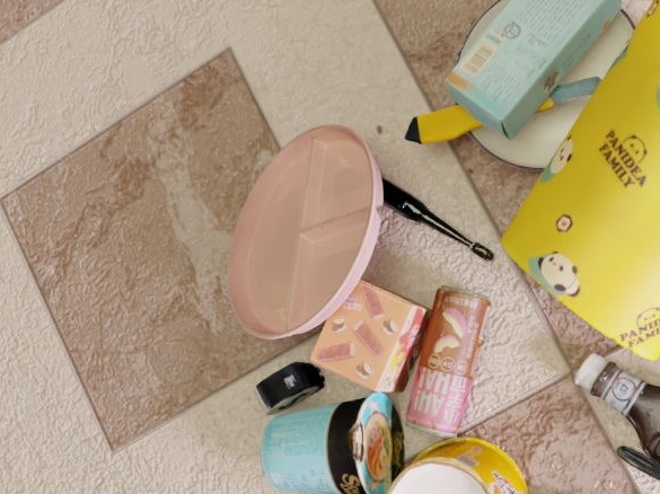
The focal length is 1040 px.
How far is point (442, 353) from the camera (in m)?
1.015
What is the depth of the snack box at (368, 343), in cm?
104.6
